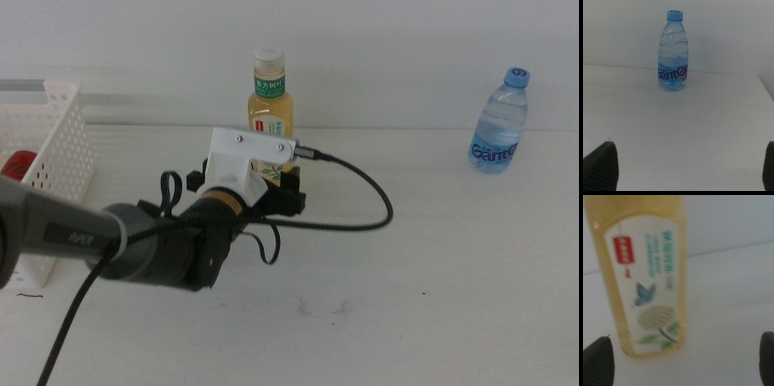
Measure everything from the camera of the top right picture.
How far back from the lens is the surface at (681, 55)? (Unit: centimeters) ~50 cm
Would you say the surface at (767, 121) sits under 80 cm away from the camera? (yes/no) yes
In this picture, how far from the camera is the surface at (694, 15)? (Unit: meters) ~0.58 m
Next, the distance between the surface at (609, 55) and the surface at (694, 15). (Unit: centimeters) ~24 cm
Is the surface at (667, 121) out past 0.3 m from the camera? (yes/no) yes
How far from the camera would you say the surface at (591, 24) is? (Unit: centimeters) ~59 cm
